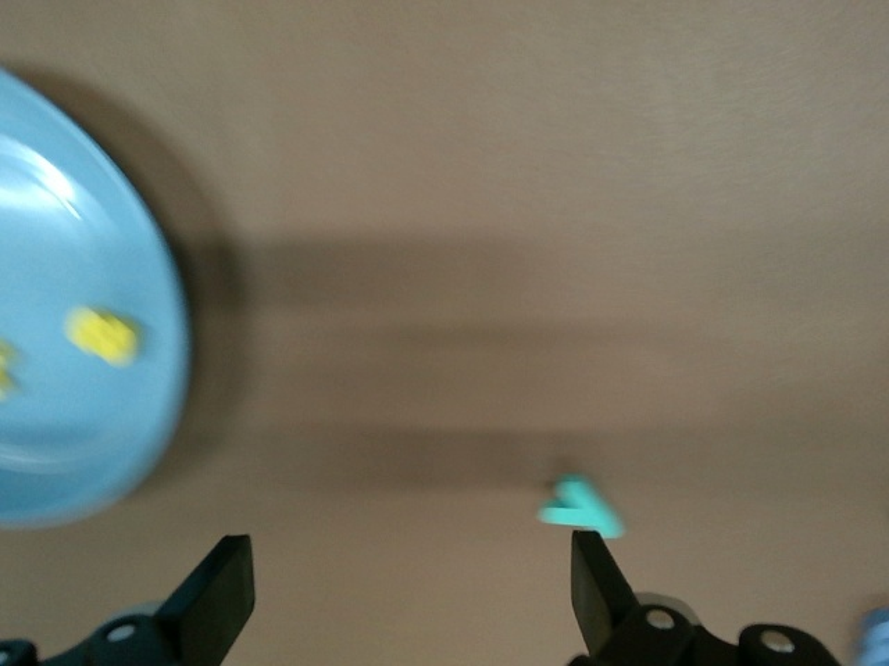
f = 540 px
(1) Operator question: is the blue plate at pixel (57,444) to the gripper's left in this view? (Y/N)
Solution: Y
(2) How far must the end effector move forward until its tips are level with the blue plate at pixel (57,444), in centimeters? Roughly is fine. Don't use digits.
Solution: nine centimetres
